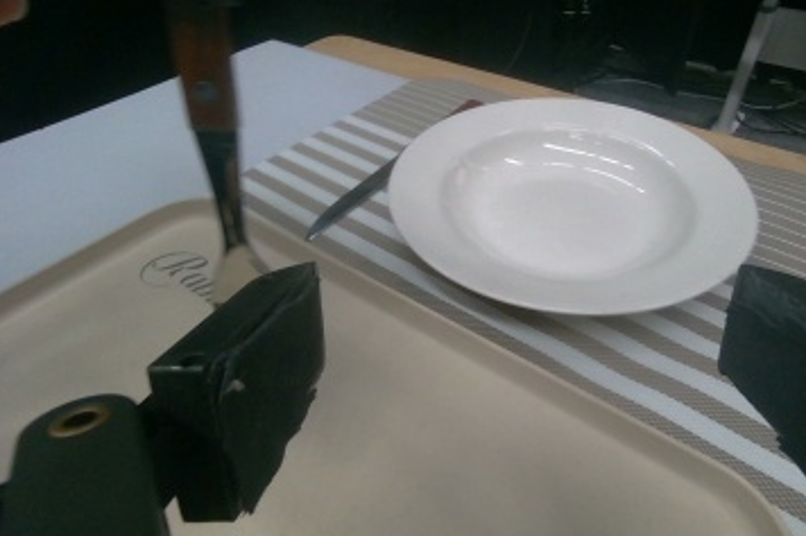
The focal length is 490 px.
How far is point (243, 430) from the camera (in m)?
0.065
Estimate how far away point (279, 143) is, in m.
0.400
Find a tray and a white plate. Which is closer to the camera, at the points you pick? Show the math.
Tray: pixel (451, 444), depth ≈ 21.1 cm
White plate: pixel (571, 206), depth ≈ 32.2 cm
Compare the depths: 21.1 < 32.2
Closer to the camera: tray
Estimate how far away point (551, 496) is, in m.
0.195
